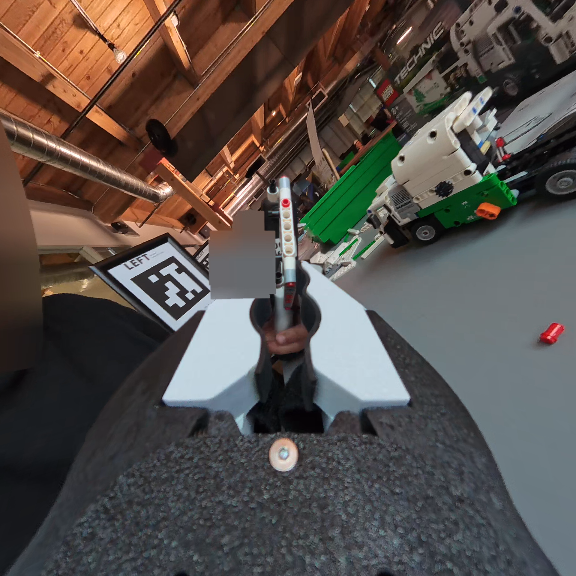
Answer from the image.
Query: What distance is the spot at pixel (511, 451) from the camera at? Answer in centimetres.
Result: ~10.1 cm
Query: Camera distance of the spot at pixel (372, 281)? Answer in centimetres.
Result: ~31.5 cm
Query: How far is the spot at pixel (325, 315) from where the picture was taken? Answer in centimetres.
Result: ~9.2 cm
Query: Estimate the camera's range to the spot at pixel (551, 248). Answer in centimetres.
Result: ~15.5 cm
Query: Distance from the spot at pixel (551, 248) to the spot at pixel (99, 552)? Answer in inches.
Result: ~9.4 in
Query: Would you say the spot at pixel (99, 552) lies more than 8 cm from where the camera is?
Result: Nope
